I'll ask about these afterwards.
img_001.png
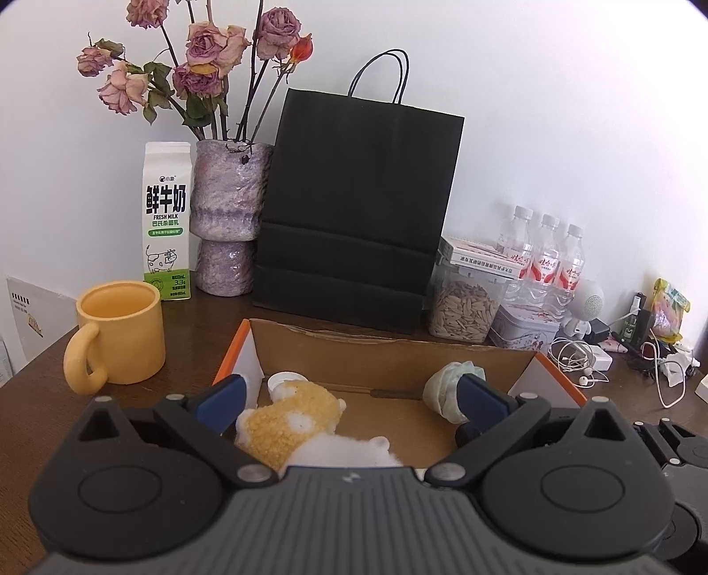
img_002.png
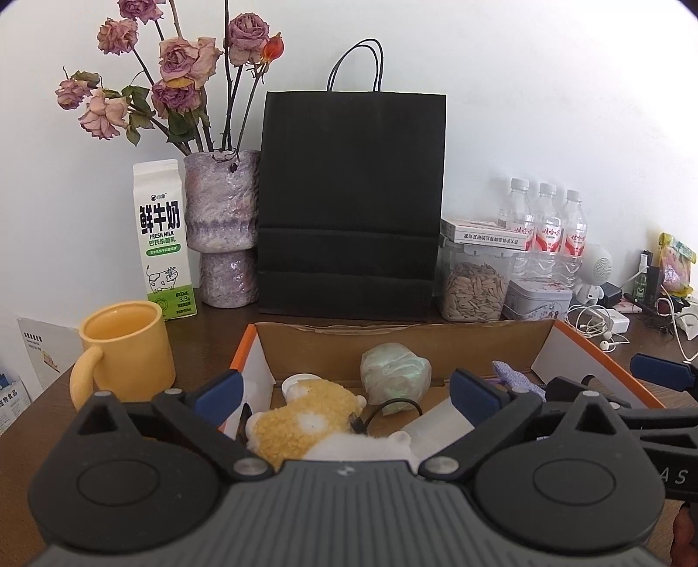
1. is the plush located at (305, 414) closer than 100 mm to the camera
No.
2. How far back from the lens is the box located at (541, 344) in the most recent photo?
I'd estimate 321 mm.
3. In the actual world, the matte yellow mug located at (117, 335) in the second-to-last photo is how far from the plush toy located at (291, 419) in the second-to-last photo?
Estimated: 182 mm.
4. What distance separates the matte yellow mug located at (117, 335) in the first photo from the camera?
Looks like 244 mm.
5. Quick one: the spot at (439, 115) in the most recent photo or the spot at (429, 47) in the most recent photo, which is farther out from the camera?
Looks like the spot at (429, 47) in the most recent photo.
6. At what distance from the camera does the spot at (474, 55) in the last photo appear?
Close to 426 mm.
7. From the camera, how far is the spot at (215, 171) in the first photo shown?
410 mm or so.
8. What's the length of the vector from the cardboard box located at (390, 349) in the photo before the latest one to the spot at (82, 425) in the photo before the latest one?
roughly 281 mm
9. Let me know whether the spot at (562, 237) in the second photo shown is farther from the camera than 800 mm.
No.
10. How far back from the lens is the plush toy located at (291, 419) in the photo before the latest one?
It's 207 mm away.
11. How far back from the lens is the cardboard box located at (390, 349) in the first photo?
Roughly 320 mm from the viewpoint.
